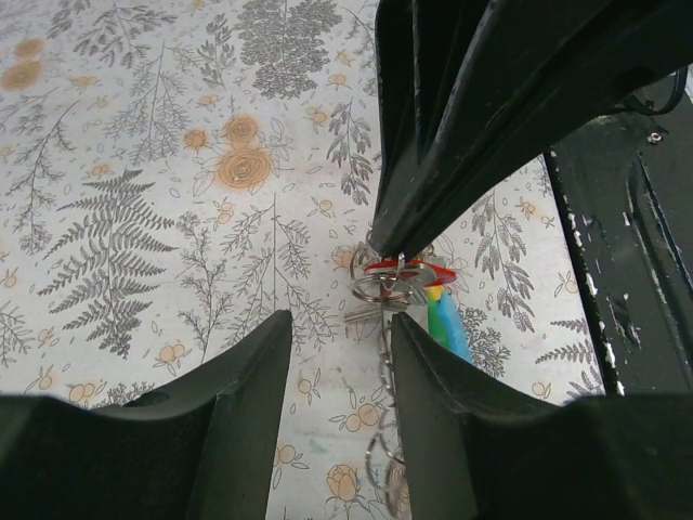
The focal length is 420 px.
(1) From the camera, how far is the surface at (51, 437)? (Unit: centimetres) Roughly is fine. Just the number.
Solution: 4
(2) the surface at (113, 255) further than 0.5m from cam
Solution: no
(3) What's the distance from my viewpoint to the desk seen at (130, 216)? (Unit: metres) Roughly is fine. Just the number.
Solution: 0.32
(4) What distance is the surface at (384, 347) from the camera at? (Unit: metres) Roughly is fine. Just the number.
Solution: 0.26
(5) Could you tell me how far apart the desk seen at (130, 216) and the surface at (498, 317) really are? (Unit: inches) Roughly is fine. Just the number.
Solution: 11
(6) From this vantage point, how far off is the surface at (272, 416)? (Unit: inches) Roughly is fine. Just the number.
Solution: 5
